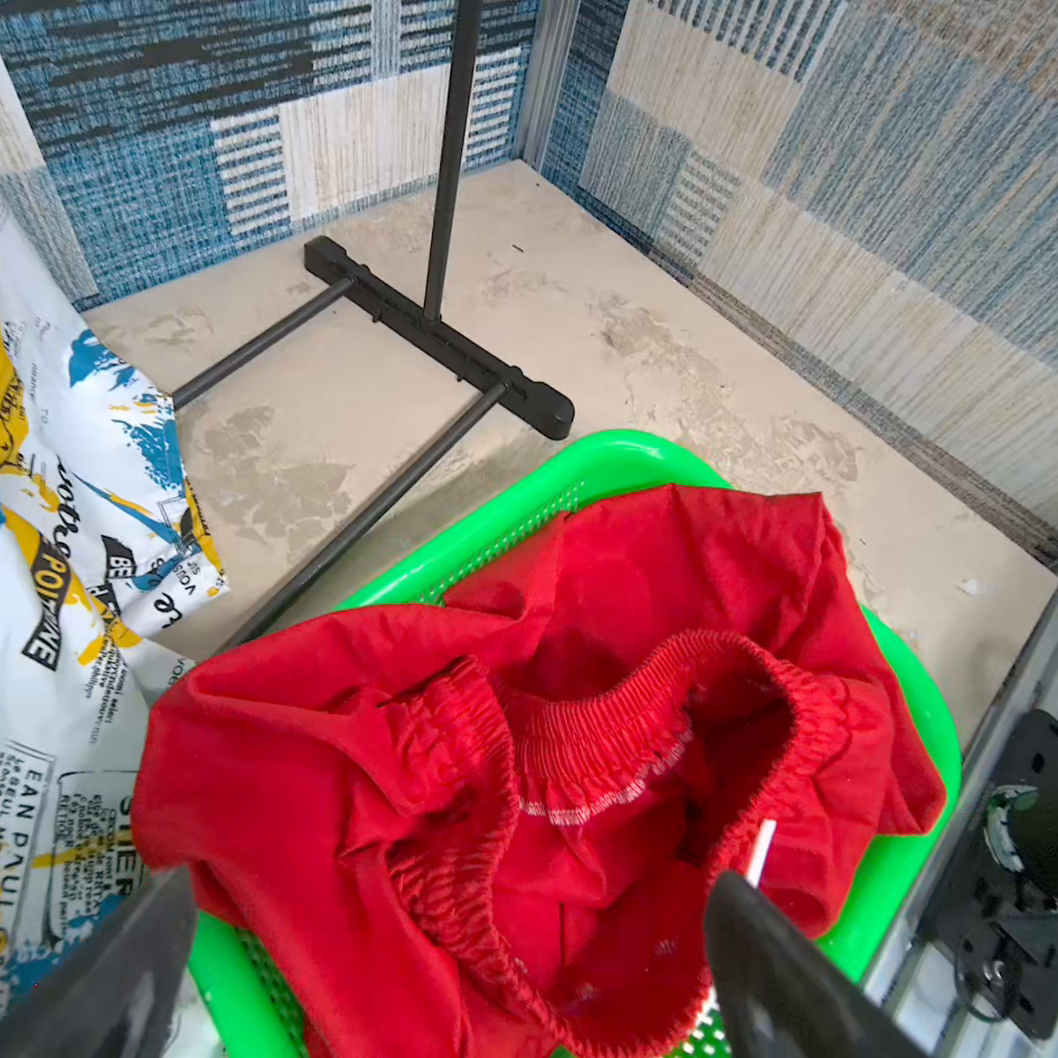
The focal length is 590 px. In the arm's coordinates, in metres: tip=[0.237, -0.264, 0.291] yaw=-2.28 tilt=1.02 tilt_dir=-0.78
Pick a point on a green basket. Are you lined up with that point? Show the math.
Green basket: at (620, 460)
Going straight down, the gripper lands at: (403, 884)
Gap right in the picture ≈ 0.143 m
Gap up in the picture ≈ 0.245 m
Picture right, in the arm's axes = (cos(yaw), sin(yaw)) = (cos(-2.28), sin(-2.28)) = (-0.651, -0.759)
Picture up, in the arm's axes = (-sin(yaw), cos(yaw)) = (0.759, -0.651)
Move = gap right × picture right + gap up × picture up = 0.143 × (-0.651, -0.759) + 0.245 × (0.759, -0.651) = (0.093, -0.268) m
Goal = tip + move = (0.237, -0.264) + (0.093, -0.268) = (0.330, -0.532) m
Distance to move = √(0.093² + (-0.268)²) = 0.284 m
Lined up (within 0.02 m)? 0.284 ≥ 0.02, so no
